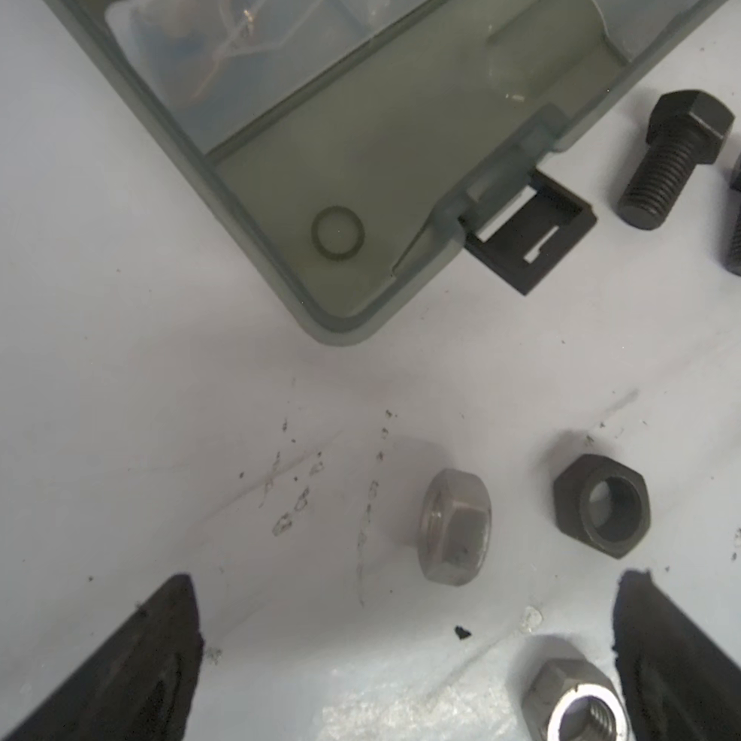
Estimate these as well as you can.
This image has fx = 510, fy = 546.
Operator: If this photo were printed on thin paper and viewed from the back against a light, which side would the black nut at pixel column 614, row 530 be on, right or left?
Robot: left
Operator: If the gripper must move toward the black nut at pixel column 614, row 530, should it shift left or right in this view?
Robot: right
